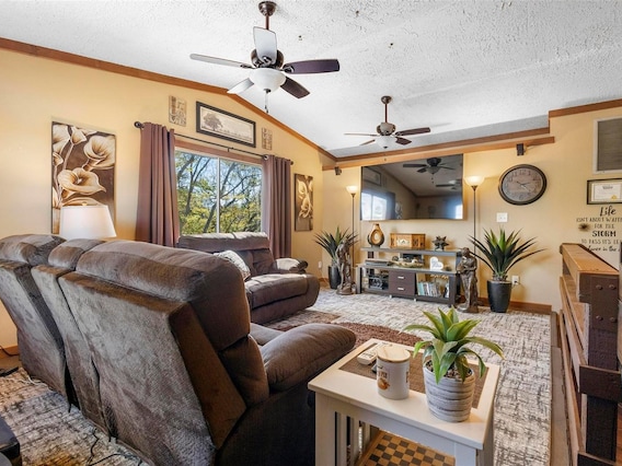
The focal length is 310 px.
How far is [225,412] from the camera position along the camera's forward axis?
0.98 metres

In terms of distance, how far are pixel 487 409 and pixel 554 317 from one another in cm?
372

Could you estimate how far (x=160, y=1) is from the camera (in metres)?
2.48

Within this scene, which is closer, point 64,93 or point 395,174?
point 64,93

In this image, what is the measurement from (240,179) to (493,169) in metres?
3.76

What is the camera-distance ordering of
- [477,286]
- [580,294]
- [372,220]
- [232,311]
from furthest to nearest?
[372,220] → [477,286] → [580,294] → [232,311]

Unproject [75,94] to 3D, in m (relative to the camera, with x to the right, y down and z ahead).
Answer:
(-2.34, -1.37, 3.09)

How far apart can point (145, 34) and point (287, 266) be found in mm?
2929

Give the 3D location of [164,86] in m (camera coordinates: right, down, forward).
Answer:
(-1.79, -1.79, 3.80)

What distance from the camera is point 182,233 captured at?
4.10 m

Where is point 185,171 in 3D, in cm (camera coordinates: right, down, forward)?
(-168, -83, 415)

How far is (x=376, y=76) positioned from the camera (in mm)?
3554

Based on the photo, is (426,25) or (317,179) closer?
(426,25)

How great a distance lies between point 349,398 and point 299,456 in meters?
0.48

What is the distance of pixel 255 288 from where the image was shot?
323 centimetres

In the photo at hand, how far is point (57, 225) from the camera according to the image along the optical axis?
9.88ft

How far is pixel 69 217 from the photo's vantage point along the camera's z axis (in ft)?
8.88

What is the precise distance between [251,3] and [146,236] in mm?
2590

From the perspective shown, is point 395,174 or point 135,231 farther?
point 395,174

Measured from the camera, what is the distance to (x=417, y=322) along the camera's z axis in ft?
11.4

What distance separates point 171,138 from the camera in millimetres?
3768

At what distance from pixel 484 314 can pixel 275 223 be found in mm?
3255

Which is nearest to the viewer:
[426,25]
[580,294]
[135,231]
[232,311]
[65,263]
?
[232,311]
